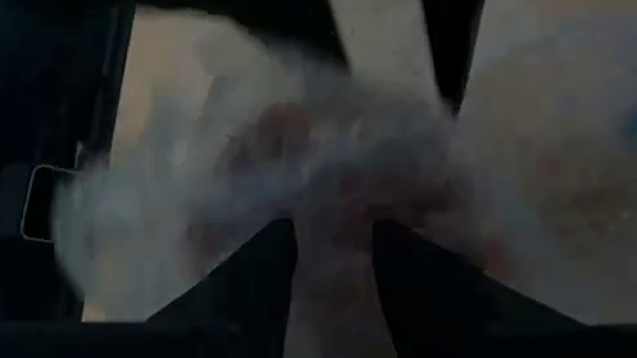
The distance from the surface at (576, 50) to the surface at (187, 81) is 220 millimetres.
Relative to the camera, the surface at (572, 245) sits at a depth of 192 millimetres.
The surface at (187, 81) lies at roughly 265 millimetres from the camera.
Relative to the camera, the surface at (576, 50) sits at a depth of 211 millimetres.
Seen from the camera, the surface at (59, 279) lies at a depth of 251 millimetres.
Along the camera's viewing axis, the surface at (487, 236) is 202 millimetres out.
